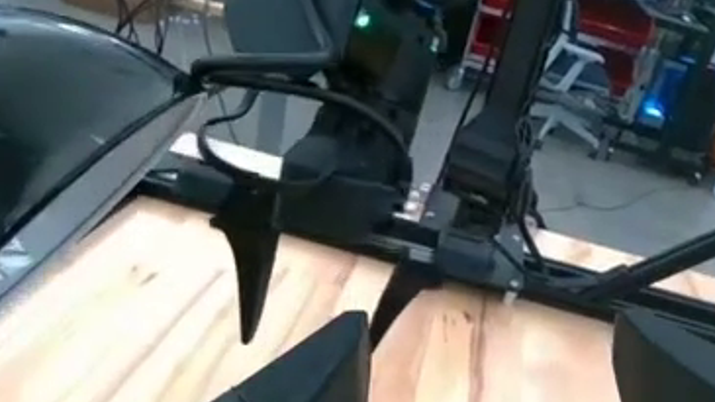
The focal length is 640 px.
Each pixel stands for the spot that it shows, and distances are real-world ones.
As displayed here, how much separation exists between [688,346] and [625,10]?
4.450 m

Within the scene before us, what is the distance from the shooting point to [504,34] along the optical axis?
0.567 metres

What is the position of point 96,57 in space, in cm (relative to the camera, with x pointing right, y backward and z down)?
(-8.0, -21.3, -4.5)

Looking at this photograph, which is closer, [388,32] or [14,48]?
[14,48]

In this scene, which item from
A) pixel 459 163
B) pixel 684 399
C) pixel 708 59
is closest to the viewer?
pixel 684 399

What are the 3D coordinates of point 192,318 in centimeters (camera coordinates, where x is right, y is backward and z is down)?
(-13.7, -55.6, 10.1)

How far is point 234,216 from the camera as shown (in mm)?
357

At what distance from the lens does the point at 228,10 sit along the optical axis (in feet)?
0.978

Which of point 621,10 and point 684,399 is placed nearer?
point 684,399

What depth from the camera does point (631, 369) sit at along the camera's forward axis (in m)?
0.093

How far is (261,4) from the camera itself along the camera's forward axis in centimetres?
29.2

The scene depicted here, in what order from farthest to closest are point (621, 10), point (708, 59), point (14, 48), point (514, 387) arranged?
point (621, 10)
point (708, 59)
point (514, 387)
point (14, 48)

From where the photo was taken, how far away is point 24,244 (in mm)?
274

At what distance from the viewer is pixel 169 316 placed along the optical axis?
1.816 feet

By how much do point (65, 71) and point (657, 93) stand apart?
169.32 inches

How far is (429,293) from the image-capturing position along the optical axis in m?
0.650

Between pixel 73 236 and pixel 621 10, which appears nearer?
pixel 73 236

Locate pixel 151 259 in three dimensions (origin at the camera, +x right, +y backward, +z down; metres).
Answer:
(-0.190, -0.622, 0.056)

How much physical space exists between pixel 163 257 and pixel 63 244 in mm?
349

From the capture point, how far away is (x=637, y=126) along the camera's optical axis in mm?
3972

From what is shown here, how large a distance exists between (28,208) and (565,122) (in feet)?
13.401

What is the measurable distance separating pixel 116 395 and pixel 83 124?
325mm

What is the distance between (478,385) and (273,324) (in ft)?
0.615
